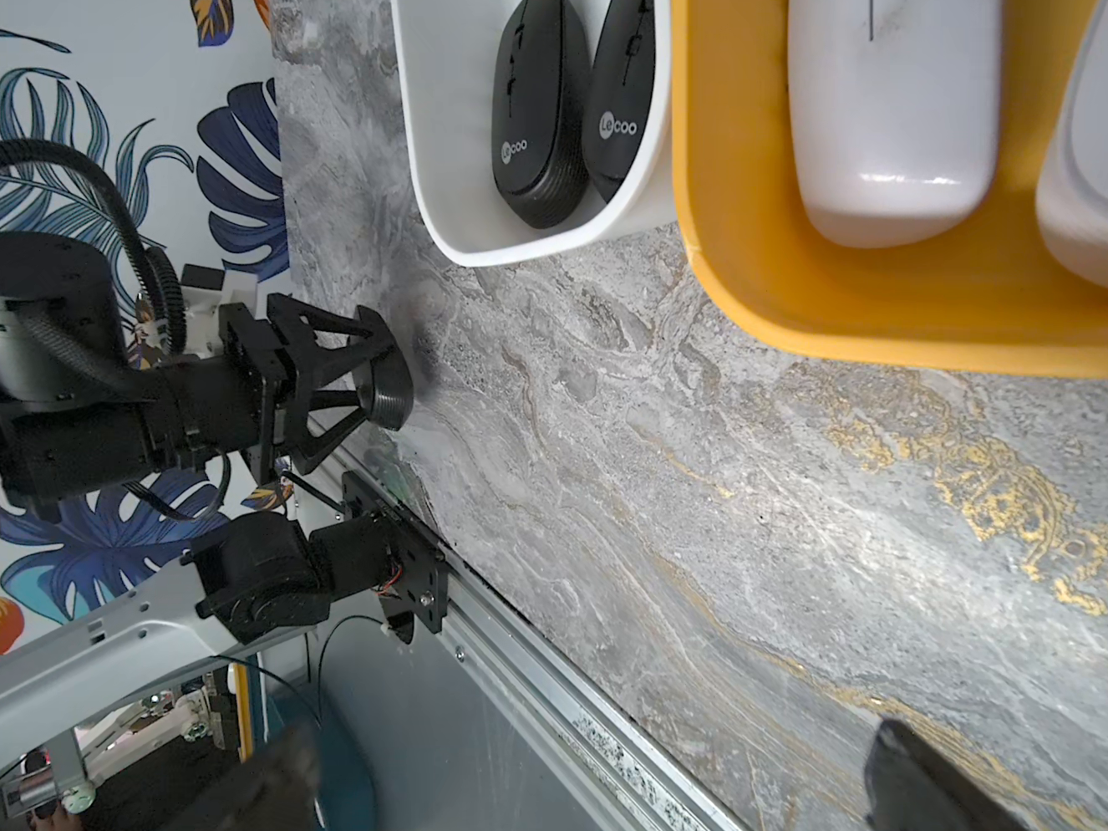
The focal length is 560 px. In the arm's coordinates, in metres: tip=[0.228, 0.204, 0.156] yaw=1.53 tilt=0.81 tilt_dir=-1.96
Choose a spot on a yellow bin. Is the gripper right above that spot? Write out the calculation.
Yellow bin: at (970, 298)
Spot straight below the gripper: (900, 521)
Gap right in the image ≈ 0.015 m
Gap up in the image ≈ 0.073 m
Image right, in the arm's axes = (cos(yaw), sin(yaw)) = (cos(1.53), sin(1.53)) = (0.041, 0.999)
Image up, in the arm's axes = (-sin(yaw), cos(yaw)) = (-0.999, 0.041)
Move = gap right · image right + gap up · image up = 0.015 · (0.041, 0.999) + 0.073 · (-0.999, 0.041) = (-0.072, 0.018) m
Goal = tip + move = (0.228, 0.204) + (-0.072, 0.018) = (0.156, 0.222) m
Length of the move = √((-0.072)² + 0.018²) = 0.074 m
Lined up (within 0.02 m)? 0.074 ≥ 0.02, so no
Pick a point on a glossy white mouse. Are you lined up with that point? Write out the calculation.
Glossy white mouse: at (898, 10)
Spot straight below the gripper: (900, 521)
Gap right in the image ≈ -0.004 m
Gap up in the image ≈ 0.141 m
Image right, in the arm's axes = (cos(yaw), sin(yaw)) = (cos(1.53), sin(1.53)) = (0.041, 0.999)
Image up, in the arm's axes = (-sin(yaw), cos(yaw)) = (-0.999, 0.041)
Move = gap right · image right + gap up · image up = -0.004 · (0.041, 0.999) + 0.141 · (-0.999, 0.041) = (-0.141, 0.002) m
Goal = tip + move = (0.228, 0.204) + (-0.141, 0.002) = (0.087, 0.206) m
Length of the move = √((-0.141)² + 0.002²) = 0.141 m
Lined up (within 0.02 m)? 0.141 ≥ 0.02, so no
